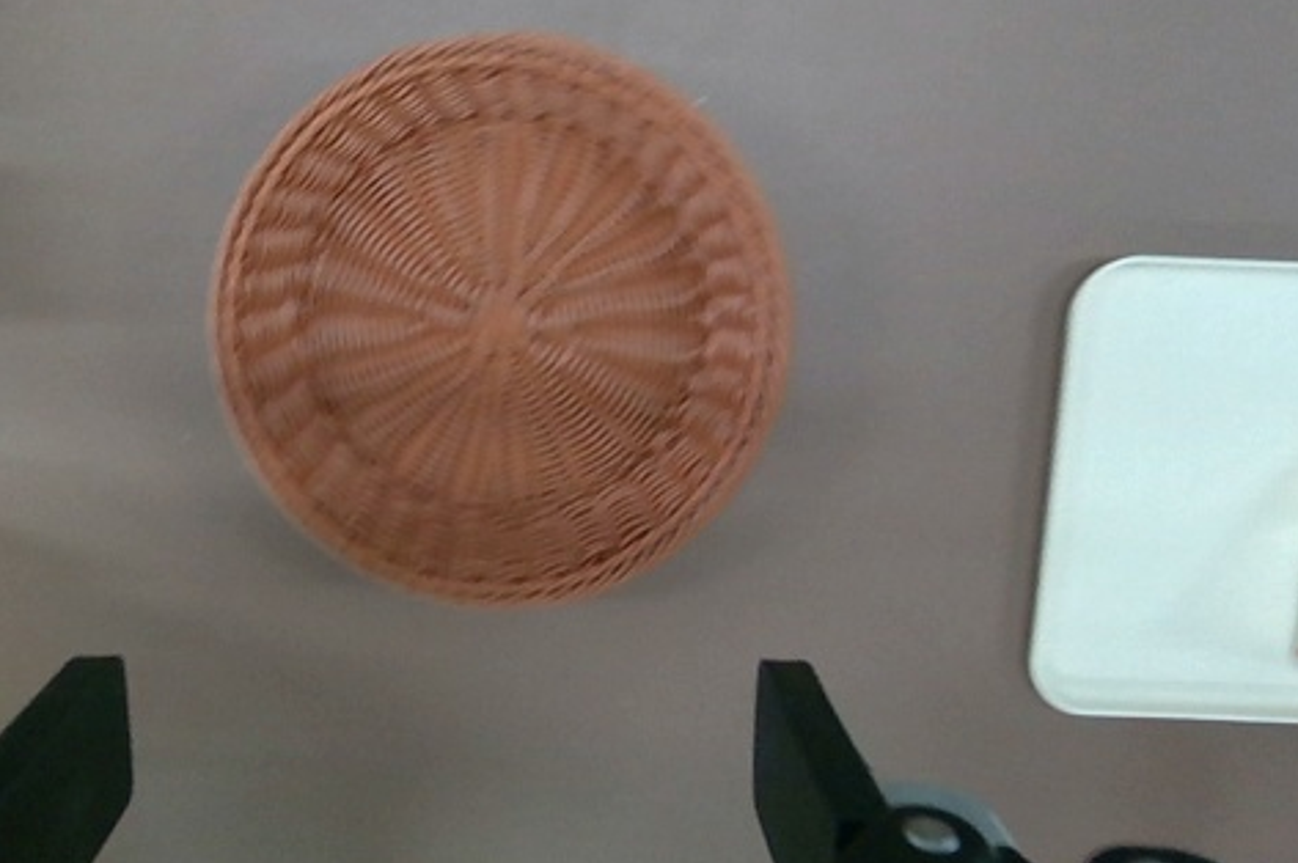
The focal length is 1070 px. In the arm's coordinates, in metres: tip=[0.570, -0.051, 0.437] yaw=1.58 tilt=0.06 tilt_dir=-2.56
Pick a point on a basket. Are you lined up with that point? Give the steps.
Basket: pixel (501, 322)
Going straight down, the gripper lands at: (528, 339)
Gap right in the image ~ -0.015 m
Gap up in the image ~ 0.009 m
Image right, in the arm's axes = (cos(yaw), sin(yaw)) = (cos(1.58), sin(1.58)) = (-0.009, 1.000)
Image up, in the arm's axes = (-sin(yaw), cos(yaw)) = (-1.000, -0.009)
Move = gap right * image right + gap up * image up = -0.015 * (-0.009, 1.000) + 0.009 * (-1.000, -0.009) = (-0.009, -0.015) m
Target = tip + move = (0.570, -0.051) + (-0.009, -0.015) = (0.561, -0.066) m
Distance to move = sqrt((-0.009)**2 + (-0.015)**2) = 0.017 m
Lined up (within 0.02 m)? 0.017 < 0.02, so yes
